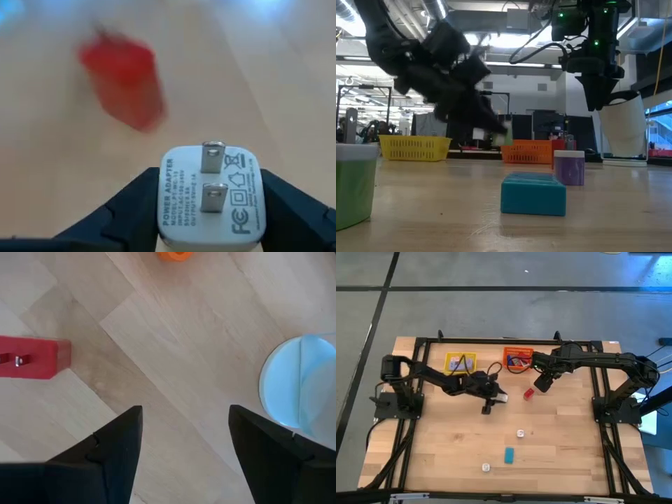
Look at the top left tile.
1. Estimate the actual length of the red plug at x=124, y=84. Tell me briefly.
0.072m.
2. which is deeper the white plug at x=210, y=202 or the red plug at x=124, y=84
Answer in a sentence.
The red plug is further away.
